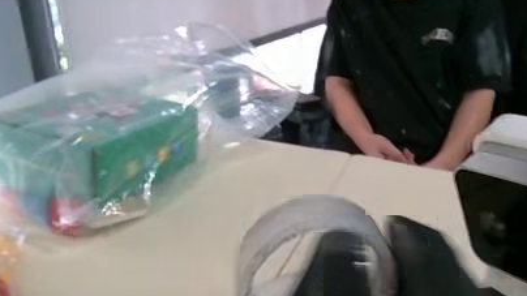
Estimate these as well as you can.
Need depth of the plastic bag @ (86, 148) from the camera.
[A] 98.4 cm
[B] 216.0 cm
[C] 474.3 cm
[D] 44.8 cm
D

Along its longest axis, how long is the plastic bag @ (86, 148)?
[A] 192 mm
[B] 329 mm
B

